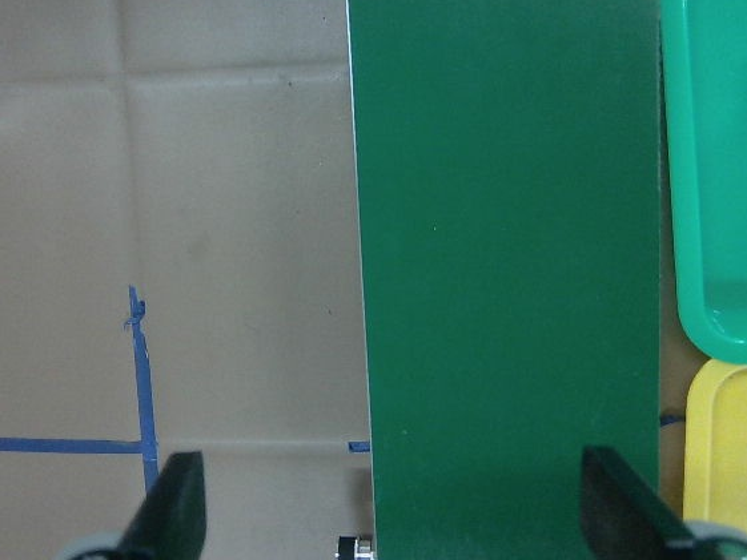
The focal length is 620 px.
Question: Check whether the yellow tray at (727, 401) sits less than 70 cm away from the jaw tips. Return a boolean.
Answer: true

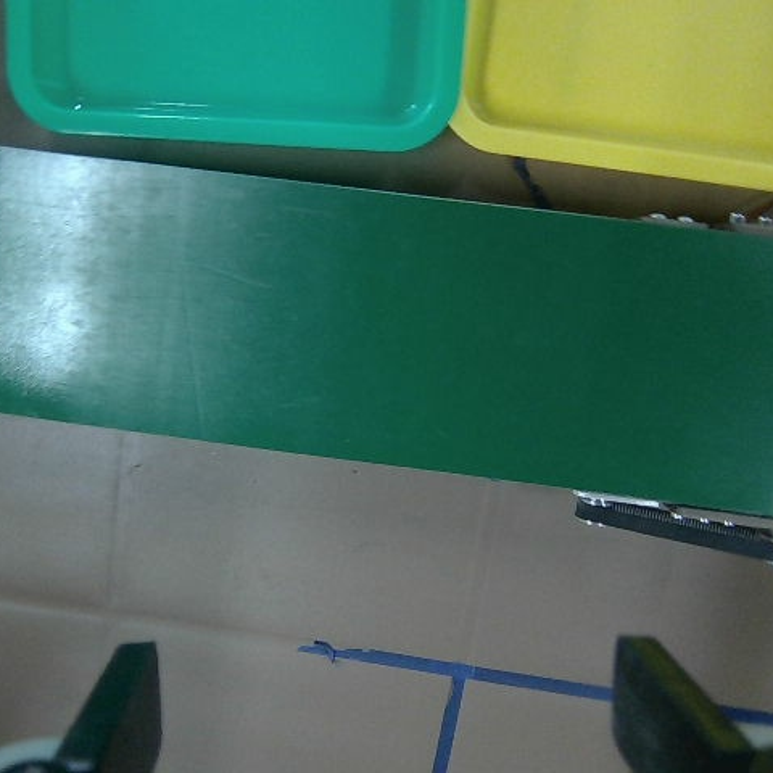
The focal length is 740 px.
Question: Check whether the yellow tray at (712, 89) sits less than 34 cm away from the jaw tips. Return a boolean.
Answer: false

